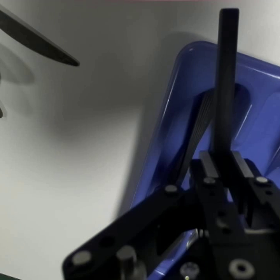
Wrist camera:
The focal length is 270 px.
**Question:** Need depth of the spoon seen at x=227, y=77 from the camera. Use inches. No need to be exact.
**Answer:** 6 inches

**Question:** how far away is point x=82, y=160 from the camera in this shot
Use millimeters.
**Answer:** 333 millimeters

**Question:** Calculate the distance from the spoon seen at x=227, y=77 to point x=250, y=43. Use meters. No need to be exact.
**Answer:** 0.11 meters

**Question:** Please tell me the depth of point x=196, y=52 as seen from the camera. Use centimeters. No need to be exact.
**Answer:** 20 centimeters

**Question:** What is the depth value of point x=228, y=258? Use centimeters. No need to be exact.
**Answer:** 7 centimeters

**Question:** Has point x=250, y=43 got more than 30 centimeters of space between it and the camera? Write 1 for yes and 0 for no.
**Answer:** 0

